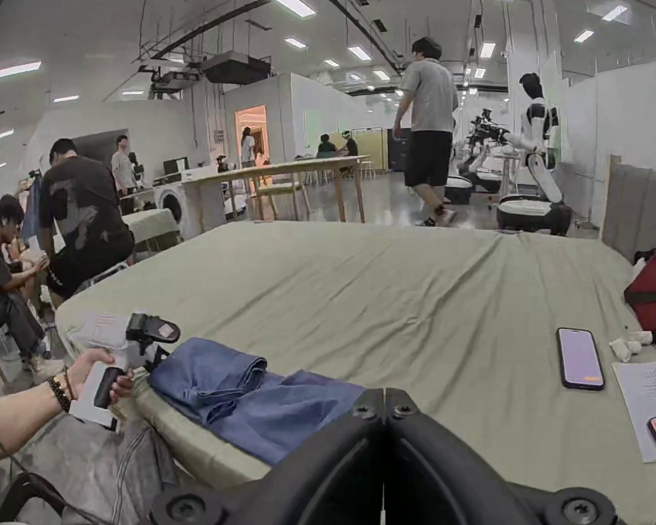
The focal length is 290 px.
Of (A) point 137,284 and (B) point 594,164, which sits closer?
(A) point 137,284

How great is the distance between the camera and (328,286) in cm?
75.2

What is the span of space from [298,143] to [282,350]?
752.8cm

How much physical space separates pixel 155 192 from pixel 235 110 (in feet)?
19.45

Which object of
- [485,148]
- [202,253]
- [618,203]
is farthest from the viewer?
[485,148]

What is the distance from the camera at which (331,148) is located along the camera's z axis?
21.739 ft

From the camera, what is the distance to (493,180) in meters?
4.15

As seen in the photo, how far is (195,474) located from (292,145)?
25.143ft

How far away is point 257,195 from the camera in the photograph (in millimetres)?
3581

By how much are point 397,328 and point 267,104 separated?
8076 millimetres

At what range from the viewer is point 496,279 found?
0.67 meters

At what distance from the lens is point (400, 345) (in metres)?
0.49

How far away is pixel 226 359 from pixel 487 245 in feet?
2.95

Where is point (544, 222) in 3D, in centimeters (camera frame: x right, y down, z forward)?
(181.4, -36.5, 194.7)

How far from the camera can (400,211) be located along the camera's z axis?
3.67m

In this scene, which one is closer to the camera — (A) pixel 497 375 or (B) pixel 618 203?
(A) pixel 497 375

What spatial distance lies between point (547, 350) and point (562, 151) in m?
3.46

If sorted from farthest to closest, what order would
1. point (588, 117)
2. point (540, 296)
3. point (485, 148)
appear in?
point (485, 148), point (588, 117), point (540, 296)

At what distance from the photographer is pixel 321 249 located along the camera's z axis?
104.7cm

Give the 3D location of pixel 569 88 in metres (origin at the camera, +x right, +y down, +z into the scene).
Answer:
(2.900, -2.300, 2.278)

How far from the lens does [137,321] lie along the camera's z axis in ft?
1.40

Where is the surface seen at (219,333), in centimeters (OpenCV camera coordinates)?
(-24.2, 15.0, 59.7)

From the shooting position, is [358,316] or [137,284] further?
[137,284]
